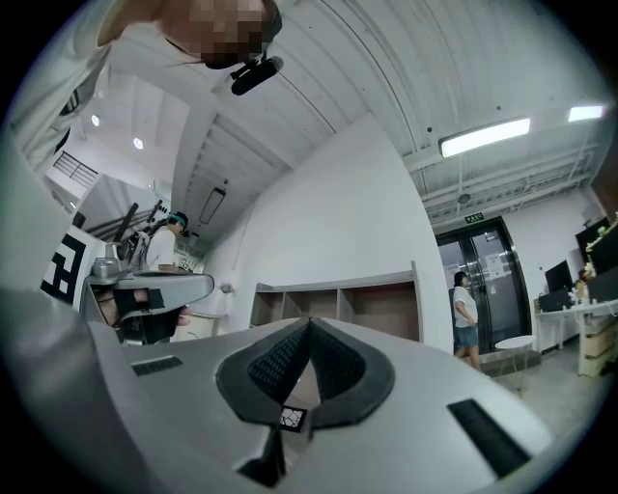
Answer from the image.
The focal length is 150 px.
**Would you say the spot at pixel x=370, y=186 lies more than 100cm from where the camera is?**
No.

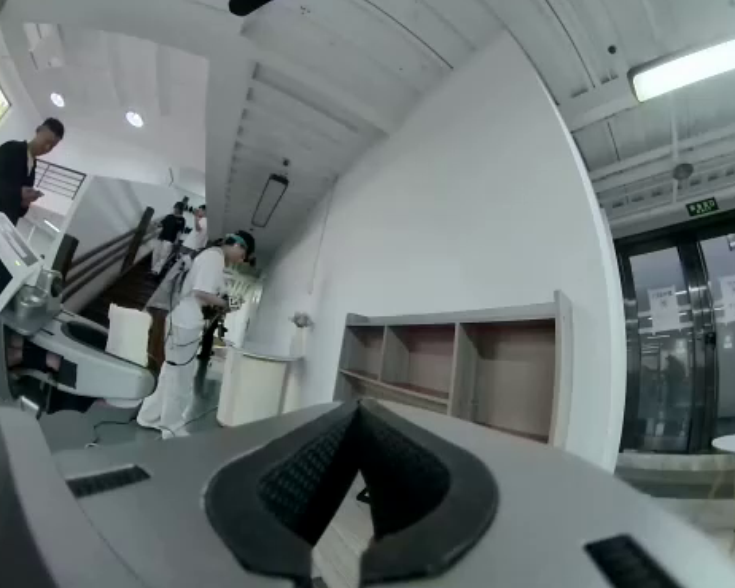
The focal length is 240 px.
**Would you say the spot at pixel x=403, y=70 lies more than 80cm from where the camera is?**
Yes.

